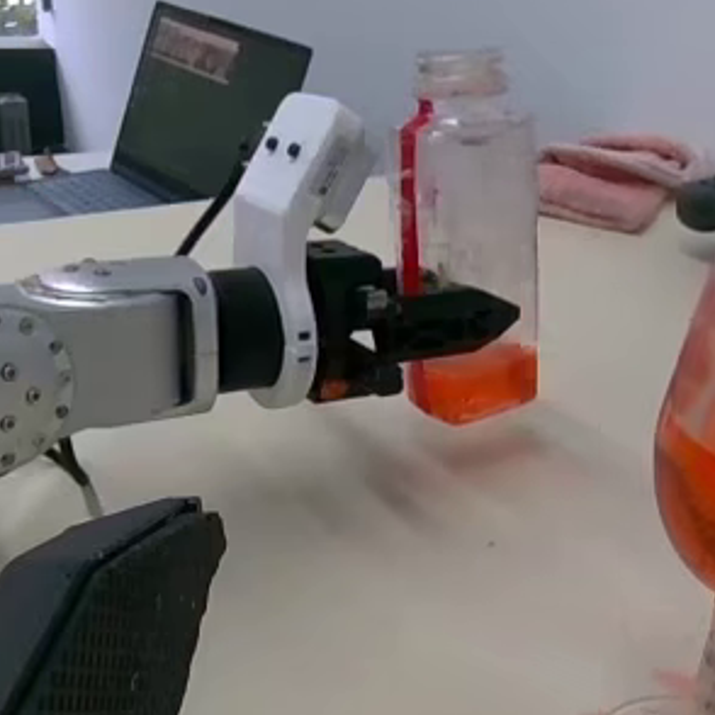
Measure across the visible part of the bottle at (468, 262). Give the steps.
True size ≈ 15.8 cm
Edge pixels: (468, 52), (468, 421)
Size in pixels = 421 − 52 = 369 px
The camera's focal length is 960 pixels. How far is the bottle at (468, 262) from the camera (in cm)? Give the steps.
Depth = focal length × true size / size in pixels = 960 × 15.8 / 369 = 41.1 cm
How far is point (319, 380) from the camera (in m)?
0.379
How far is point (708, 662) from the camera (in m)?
0.287
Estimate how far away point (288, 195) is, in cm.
33.8
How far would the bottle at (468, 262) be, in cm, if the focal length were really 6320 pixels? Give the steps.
Depth = focal length × true size / size in pixels = 6320 × 15.8 / 369 = 270.6 cm
